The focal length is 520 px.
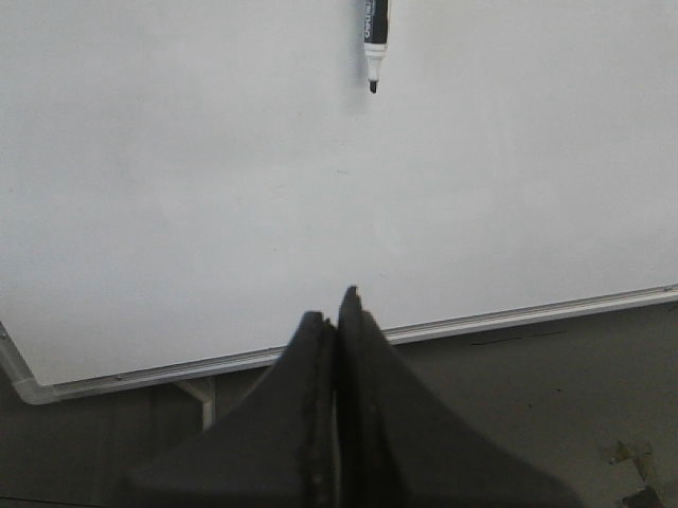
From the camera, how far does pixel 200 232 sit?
1.300 ft

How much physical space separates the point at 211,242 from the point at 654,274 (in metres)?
0.37

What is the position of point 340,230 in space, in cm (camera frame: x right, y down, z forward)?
(0.1, 0.0, 40.4)

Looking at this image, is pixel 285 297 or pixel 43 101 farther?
pixel 285 297

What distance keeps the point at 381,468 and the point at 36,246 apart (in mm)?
401

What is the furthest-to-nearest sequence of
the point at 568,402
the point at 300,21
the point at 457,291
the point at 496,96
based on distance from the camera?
the point at 568,402
the point at 457,291
the point at 496,96
the point at 300,21

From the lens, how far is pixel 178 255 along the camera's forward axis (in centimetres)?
40.5

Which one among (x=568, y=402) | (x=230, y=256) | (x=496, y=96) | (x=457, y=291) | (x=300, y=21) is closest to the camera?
(x=300, y=21)

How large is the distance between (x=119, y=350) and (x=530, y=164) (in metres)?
0.37

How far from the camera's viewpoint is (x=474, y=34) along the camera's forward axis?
1.107 ft

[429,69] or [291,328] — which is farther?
[291,328]

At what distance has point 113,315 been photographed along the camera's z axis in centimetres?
42.9

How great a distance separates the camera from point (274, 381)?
0.289ft

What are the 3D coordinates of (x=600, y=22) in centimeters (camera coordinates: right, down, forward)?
(16.9, -13.5, 33.9)

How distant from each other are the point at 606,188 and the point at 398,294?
0.18 metres

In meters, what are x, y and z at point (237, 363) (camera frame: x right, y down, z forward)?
(-0.090, 0.117, 0.457)

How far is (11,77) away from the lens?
1.089 feet

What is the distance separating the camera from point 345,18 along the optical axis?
1.074 ft

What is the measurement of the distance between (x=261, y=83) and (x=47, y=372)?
1.040 ft

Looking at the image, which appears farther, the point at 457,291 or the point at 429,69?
the point at 457,291

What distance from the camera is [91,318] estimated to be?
429mm

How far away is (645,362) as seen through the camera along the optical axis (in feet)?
3.56

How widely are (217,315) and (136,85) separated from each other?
0.20 m
